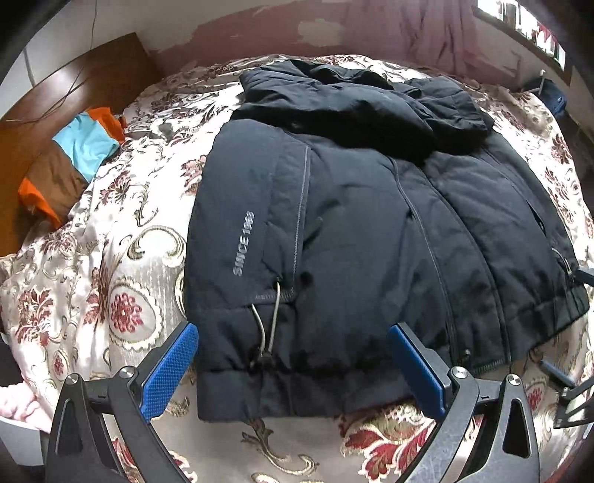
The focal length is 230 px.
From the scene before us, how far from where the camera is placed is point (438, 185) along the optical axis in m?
0.242

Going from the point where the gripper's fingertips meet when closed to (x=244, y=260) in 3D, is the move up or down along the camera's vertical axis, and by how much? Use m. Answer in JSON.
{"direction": "up", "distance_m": 0.033}

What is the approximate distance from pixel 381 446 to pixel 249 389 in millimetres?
126

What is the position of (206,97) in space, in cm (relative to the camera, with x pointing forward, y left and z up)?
(65.1, 32.4, 59.8)

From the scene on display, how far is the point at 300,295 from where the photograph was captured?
160mm

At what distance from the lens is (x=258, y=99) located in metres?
0.289

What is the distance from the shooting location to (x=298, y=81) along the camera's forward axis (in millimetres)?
310

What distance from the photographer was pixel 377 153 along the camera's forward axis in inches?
10.81

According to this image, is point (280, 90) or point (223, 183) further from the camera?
point (280, 90)

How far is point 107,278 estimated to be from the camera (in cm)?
22.5

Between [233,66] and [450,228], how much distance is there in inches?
38.69

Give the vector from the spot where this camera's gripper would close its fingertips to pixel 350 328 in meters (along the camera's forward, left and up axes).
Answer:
(0.016, -0.038, -0.012)

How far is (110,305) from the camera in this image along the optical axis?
6.72 inches

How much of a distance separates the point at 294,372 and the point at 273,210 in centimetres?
13.0

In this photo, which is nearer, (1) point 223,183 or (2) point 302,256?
(2) point 302,256

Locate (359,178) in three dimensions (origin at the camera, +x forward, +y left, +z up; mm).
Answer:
(213, -65, 80)

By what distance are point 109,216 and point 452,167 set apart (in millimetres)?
645

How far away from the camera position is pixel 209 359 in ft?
0.457

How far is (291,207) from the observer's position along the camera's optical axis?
19.4cm

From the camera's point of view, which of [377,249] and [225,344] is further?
[377,249]

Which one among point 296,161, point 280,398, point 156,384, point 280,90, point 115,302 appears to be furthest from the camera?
point 280,90

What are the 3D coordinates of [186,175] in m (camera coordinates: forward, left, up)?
(0.240, 0.129, 0.099)

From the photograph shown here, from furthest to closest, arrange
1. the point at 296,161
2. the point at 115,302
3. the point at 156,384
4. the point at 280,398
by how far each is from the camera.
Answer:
1. the point at 296,161
2. the point at 115,302
3. the point at 280,398
4. the point at 156,384

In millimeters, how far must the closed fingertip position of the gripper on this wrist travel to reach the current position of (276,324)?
27

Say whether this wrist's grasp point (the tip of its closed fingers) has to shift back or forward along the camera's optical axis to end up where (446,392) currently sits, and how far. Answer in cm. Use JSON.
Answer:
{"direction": "back", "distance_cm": 7.5}

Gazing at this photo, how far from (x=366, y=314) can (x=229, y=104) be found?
457mm

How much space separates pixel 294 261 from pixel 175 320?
0.392 ft
